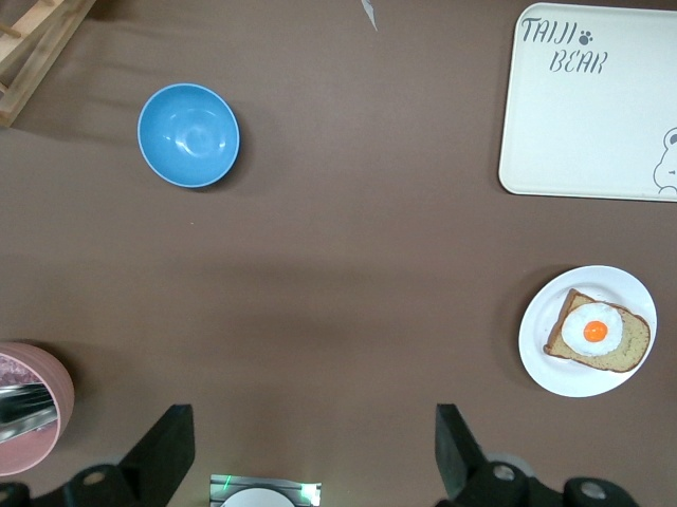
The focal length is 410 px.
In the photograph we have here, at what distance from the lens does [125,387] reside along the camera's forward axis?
0.67 meters

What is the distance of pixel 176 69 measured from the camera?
1.881 feet

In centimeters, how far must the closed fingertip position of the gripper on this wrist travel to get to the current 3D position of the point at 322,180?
48.3

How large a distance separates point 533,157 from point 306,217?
35.5cm

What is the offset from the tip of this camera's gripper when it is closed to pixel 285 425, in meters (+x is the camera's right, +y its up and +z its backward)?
(-0.086, -0.223, -0.532)

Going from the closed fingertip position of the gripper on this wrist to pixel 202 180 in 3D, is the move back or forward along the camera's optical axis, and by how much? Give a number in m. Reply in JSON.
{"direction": "forward", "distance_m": 0.414}

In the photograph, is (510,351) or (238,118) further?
(510,351)

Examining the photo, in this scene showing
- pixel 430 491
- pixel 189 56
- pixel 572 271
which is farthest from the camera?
pixel 430 491

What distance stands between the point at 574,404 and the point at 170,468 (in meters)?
0.76

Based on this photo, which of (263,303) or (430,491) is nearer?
(263,303)

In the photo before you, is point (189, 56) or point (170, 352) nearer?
point (189, 56)

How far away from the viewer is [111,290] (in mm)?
637

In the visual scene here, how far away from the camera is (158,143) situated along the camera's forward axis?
564mm

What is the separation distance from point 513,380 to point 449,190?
345 millimetres

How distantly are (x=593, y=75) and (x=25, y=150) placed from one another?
0.83m

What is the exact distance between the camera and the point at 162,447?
0.12 metres

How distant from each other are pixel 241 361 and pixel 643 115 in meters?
0.73

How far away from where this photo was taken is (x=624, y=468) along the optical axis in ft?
2.42

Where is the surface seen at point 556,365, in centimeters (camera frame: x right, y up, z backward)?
(35.6, -17.8, -67.3)

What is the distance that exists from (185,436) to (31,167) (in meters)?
0.63

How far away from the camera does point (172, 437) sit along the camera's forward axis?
0.13 meters

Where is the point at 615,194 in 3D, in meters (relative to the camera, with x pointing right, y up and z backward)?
(0.424, 0.099, -0.630)

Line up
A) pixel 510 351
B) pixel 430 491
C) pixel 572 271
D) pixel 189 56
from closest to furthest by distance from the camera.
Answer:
pixel 189 56
pixel 572 271
pixel 510 351
pixel 430 491

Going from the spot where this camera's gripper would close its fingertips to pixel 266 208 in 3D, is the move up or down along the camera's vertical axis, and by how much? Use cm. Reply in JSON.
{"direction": "up", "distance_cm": 13.7}

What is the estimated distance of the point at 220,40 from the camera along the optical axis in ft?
1.86

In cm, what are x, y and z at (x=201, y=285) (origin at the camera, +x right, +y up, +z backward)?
(-22.0, -4.3, -64.0)

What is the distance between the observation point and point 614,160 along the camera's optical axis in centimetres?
61.9
